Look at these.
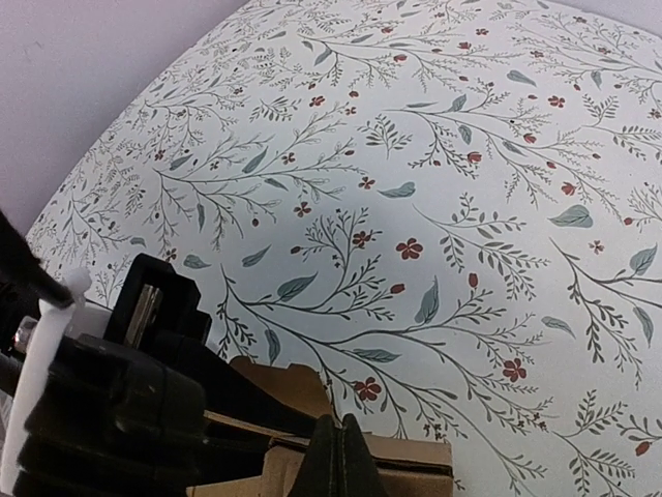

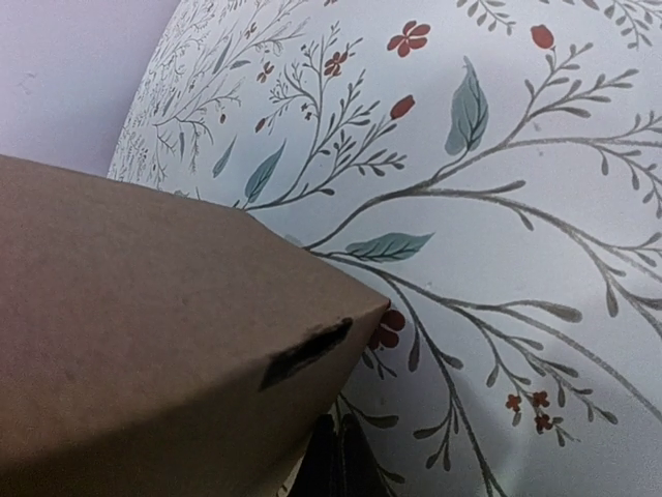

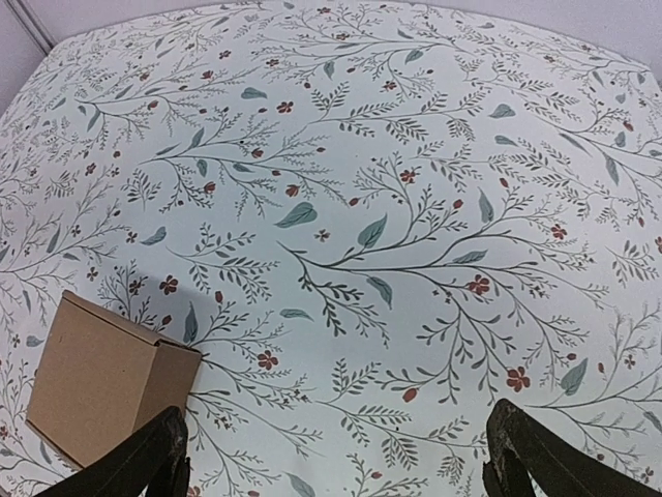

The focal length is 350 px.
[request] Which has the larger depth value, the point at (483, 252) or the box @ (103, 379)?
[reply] point at (483, 252)
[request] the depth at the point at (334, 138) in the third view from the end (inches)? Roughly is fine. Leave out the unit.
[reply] 12
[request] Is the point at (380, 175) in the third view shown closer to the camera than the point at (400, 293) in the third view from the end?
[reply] nope
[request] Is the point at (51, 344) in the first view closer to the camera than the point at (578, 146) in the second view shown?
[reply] yep
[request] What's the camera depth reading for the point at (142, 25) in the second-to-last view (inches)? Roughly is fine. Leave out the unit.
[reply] 19
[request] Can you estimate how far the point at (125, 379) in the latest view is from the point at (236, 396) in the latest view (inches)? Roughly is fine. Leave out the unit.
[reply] 3
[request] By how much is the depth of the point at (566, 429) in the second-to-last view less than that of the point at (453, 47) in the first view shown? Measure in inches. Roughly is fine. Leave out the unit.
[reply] 11
